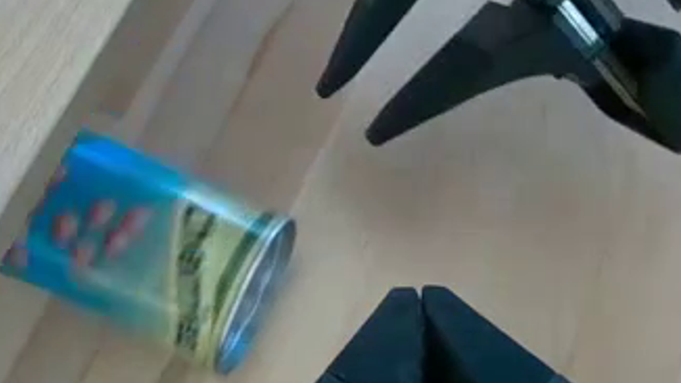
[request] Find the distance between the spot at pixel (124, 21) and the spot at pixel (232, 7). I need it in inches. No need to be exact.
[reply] ~7 in
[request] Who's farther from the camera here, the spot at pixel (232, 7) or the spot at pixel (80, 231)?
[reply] the spot at pixel (232, 7)
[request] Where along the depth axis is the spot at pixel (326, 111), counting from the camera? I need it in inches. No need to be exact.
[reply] ~13 in
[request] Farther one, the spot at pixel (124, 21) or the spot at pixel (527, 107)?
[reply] the spot at pixel (527, 107)
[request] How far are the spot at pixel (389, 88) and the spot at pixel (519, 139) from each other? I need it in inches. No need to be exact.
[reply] ~3 in
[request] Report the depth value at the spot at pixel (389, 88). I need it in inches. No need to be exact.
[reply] ~13 in
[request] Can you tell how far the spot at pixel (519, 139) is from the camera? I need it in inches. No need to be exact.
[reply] ~13 in
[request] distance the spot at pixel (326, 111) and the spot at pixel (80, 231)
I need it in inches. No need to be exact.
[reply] ~5 in
